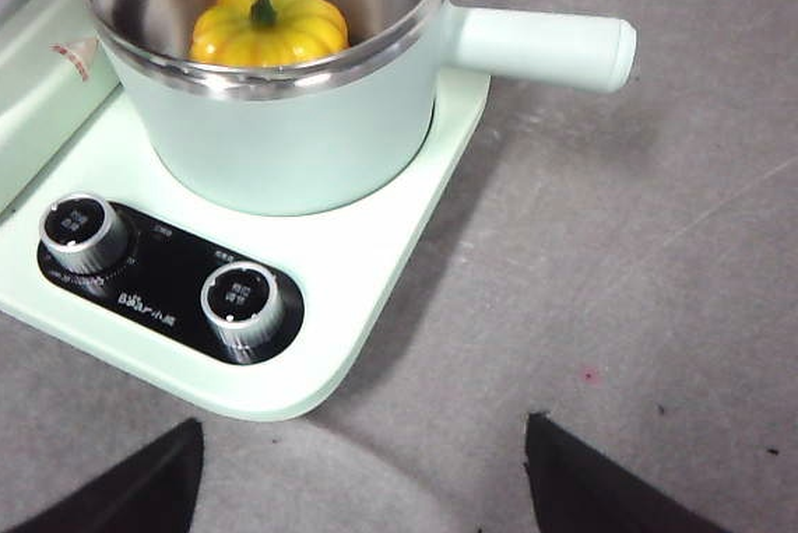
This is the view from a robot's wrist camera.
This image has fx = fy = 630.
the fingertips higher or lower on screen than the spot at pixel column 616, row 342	Lower.
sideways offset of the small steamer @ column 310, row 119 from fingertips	2.1 centimetres to the left.
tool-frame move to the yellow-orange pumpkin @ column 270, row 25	4.4 centimetres to the left, then 7.9 centimetres up, then 22.0 centimetres forward.
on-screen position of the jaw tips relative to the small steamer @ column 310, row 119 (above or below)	Below.
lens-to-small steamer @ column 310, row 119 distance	25.2 centimetres.
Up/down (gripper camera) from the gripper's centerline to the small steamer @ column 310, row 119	Up.
